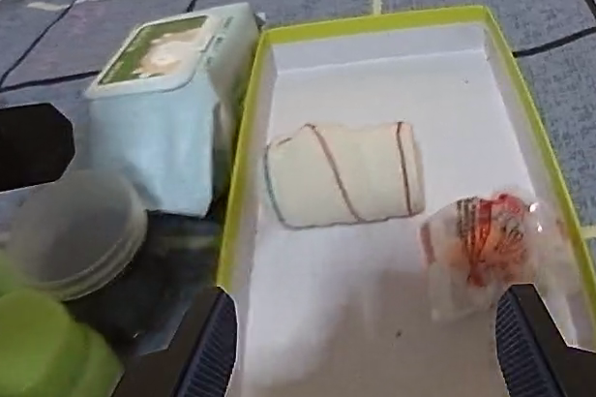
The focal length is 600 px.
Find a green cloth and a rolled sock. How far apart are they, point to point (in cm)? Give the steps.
Green cloth: at (16, 340), depth ≈ 20.1 cm
Rolled sock: at (350, 172), depth ≈ 27.2 cm
Difference across the image ≈ 14.8 cm
Depth difference = 27.2 - 20.1 = 7.1 cm
Straight-line distance = sqrt(difference across the image^2 + depth difference^2) = sqrt(14.8^2 + 7.1^2) = 16.4 cm
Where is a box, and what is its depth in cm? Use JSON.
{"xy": [544, 166], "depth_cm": 28.2}
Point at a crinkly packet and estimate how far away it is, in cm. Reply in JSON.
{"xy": [486, 253], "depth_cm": 24.2}
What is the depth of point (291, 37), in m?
0.395
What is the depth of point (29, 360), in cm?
19.3
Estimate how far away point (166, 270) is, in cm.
29.2
